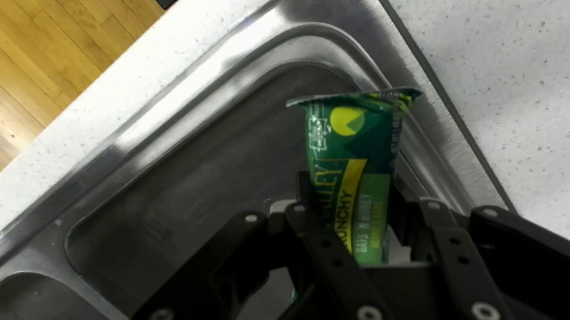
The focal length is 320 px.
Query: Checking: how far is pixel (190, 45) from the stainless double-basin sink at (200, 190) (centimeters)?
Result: about 24.3cm
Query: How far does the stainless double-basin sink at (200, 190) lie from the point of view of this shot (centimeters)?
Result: about 44.5cm
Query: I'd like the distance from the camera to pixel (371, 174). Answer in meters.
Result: about 0.141m
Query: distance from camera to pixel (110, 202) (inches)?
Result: about 12.7in
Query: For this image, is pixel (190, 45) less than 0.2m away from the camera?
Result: nope
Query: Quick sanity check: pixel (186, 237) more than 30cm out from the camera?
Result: yep
